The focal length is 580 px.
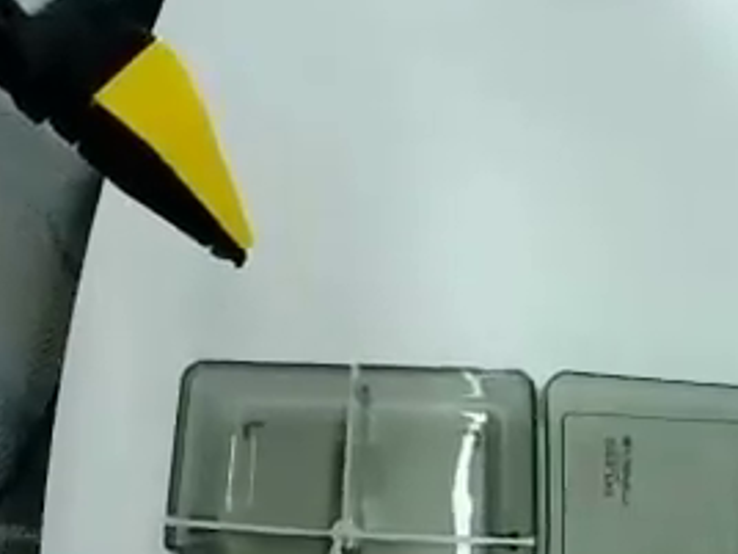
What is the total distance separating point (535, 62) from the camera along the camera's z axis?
307mm

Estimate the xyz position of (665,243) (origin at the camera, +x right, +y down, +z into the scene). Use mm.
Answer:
(141, -21, 254)

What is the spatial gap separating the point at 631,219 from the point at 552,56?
0.11m

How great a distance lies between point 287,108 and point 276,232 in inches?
3.03

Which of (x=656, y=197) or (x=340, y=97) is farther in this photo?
(x=340, y=97)

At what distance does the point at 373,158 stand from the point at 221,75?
10.8 centimetres

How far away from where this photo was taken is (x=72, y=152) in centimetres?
28.0

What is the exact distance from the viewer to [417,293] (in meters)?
0.25

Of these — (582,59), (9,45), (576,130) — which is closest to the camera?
(9,45)

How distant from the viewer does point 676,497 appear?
0.18 metres

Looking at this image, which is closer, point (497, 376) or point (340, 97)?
point (497, 376)

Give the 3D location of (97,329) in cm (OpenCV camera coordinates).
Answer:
(-12.4, 2.1, 24.7)

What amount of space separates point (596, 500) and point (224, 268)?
181mm

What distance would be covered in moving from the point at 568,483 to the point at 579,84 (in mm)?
218

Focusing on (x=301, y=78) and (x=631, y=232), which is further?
(x=301, y=78)

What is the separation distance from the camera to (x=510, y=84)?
299mm

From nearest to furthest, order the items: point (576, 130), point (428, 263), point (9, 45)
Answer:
point (9, 45) < point (428, 263) < point (576, 130)

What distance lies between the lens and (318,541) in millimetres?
202

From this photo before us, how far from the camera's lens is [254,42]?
12.75 inches

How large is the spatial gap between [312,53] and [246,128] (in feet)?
0.21

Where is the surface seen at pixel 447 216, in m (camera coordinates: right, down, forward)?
(0.036, -0.028, 0.263)

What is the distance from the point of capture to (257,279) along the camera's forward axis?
25.3cm

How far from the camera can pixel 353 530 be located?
0.659ft
